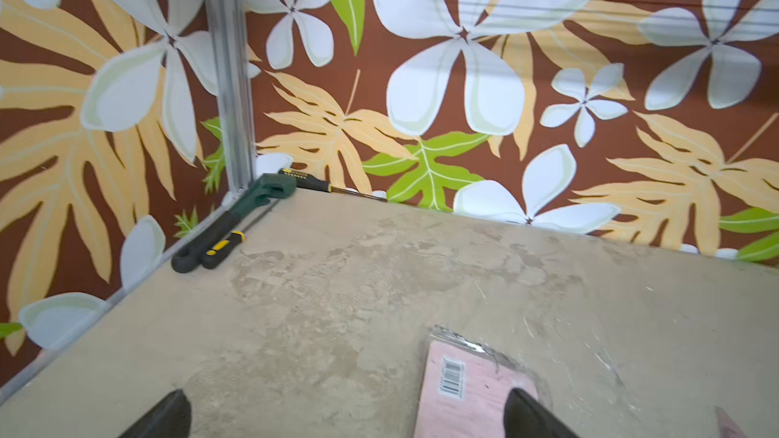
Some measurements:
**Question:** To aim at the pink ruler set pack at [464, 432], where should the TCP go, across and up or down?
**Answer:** 3.0 in to the right; 4.8 in down.

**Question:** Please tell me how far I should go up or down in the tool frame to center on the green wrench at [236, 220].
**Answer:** 3.2 in down.

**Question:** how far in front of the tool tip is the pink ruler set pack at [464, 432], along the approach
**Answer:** 2.8 in.

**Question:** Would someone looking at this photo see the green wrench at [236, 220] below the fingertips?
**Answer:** No.

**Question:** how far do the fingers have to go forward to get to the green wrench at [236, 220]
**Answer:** 11.7 in.

